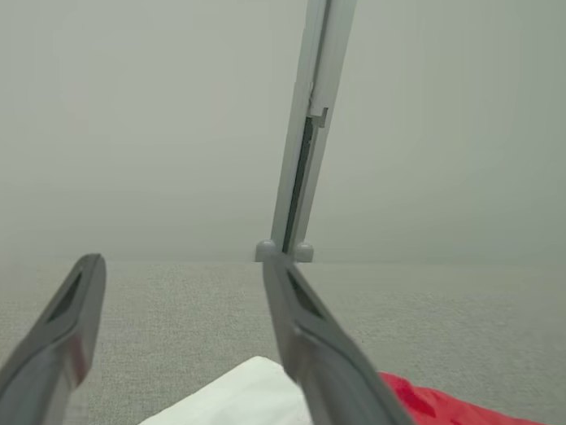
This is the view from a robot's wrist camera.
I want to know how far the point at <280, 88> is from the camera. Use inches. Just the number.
28.2
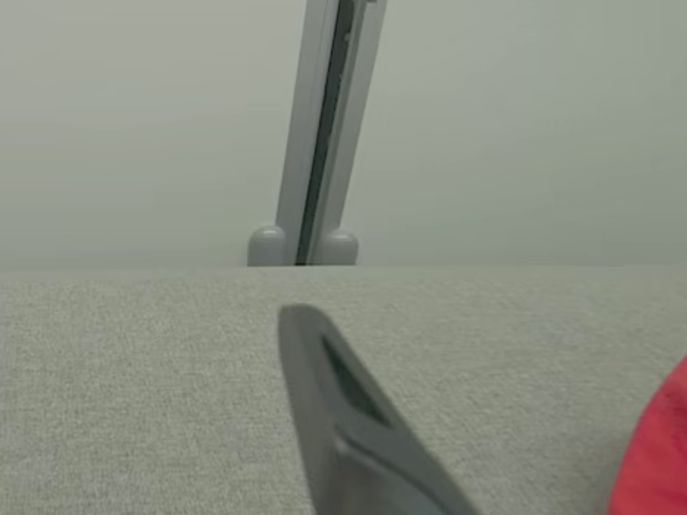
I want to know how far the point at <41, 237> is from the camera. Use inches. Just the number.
27.7
